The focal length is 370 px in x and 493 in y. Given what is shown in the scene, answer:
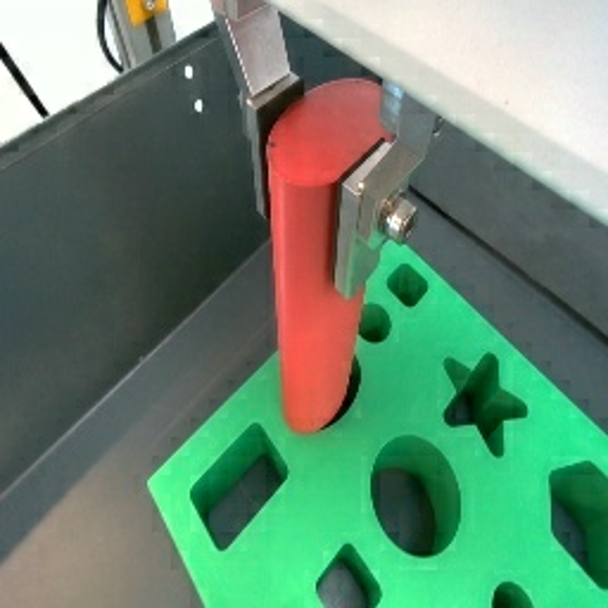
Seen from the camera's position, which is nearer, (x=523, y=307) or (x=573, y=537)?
(x=573, y=537)

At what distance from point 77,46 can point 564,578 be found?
0.652 m

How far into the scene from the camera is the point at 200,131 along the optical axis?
288 mm

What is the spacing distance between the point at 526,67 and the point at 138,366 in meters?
0.309

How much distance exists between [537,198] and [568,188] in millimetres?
324

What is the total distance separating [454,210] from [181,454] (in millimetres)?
309

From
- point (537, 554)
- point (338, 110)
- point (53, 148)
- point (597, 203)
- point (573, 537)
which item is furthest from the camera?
point (573, 537)

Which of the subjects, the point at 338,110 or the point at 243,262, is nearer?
the point at 338,110

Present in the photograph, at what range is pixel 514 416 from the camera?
25.1 cm

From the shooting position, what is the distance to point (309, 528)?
0.210 meters

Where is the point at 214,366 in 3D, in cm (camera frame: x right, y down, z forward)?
(-6.9, 4.0, 31.0)

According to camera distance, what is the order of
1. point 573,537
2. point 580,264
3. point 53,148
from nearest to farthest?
point 53,148
point 573,537
point 580,264

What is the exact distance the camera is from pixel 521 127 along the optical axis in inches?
2.62

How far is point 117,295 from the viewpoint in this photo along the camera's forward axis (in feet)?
0.923

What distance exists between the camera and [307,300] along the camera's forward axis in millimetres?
149

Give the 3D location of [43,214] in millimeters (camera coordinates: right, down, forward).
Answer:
(-159, -42, 231)

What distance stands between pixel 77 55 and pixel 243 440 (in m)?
0.484

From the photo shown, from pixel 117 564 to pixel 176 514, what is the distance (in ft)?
0.236

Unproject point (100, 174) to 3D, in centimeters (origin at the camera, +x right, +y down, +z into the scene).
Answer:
(-13.2, -6.5, 24.7)

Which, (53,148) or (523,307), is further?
(523,307)

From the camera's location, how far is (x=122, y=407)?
0.966 ft

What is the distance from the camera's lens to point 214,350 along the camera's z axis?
317 millimetres

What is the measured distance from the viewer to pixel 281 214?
0.124m
